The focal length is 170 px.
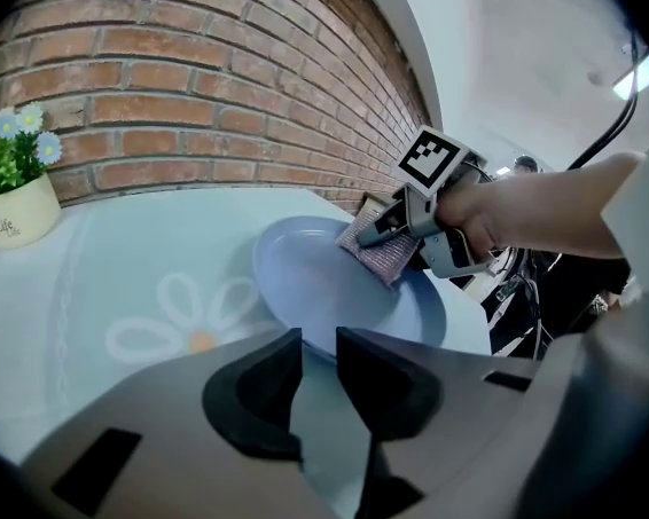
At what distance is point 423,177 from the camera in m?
0.149

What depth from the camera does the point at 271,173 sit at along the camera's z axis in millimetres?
428

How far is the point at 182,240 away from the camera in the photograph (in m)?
0.179

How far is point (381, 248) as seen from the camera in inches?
9.65

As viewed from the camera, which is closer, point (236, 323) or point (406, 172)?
point (236, 323)

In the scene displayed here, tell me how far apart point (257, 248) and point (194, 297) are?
7.8cm

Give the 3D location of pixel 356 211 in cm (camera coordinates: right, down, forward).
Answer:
(18.7, -28.2, 98.8)

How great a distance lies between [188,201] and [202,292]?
8.51 inches

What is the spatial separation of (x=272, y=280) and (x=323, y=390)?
114 millimetres

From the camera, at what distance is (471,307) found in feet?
0.903

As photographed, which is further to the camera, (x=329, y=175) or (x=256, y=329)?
(x=329, y=175)

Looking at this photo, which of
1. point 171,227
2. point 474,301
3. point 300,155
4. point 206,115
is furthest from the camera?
point 300,155

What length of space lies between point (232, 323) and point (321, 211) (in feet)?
1.080

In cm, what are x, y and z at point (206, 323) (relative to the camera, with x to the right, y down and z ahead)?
(-9.6, 5.5, 12.3)

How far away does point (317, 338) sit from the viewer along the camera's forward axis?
5.81 inches

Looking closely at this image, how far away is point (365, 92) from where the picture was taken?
0.457 meters

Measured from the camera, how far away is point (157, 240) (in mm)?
161

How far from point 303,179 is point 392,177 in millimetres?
876

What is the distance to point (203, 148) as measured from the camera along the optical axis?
0.861 ft

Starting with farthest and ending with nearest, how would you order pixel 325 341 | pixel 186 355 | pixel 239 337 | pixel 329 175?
pixel 329 175, pixel 325 341, pixel 239 337, pixel 186 355

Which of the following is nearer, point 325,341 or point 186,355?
point 186,355

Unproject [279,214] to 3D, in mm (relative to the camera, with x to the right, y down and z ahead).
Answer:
(-87, -86, 319)

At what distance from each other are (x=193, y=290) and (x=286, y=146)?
0.429 m
